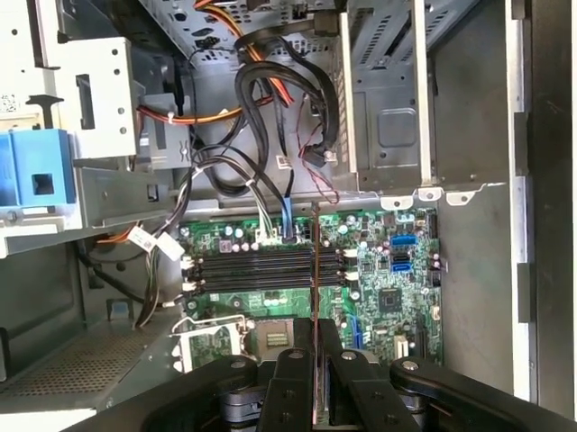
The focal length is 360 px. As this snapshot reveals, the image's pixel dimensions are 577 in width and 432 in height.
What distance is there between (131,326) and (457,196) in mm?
305

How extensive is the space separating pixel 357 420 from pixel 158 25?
0.848ft

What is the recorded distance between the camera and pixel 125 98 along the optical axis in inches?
7.31

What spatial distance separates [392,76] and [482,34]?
0.355 ft

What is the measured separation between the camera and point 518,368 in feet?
0.619

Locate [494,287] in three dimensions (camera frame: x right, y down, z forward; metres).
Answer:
(0.146, 0.048, 0.251)

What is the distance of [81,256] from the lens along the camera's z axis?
13.81 inches

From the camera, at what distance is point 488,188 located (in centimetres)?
24.8

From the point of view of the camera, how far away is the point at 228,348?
34.9cm

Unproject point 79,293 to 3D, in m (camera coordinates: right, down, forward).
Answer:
(-0.211, 0.075, 0.356)

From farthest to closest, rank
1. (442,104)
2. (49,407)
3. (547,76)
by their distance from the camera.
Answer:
(442,104) → (49,407) → (547,76)

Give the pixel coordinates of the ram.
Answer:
(315, 271)

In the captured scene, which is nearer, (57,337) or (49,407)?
(49,407)

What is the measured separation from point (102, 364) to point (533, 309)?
0.283 meters

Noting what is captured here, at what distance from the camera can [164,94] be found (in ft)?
0.940

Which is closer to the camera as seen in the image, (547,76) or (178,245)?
(547,76)

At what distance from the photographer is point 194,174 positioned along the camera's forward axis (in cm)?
30.3

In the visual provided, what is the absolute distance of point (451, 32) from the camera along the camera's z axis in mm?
273
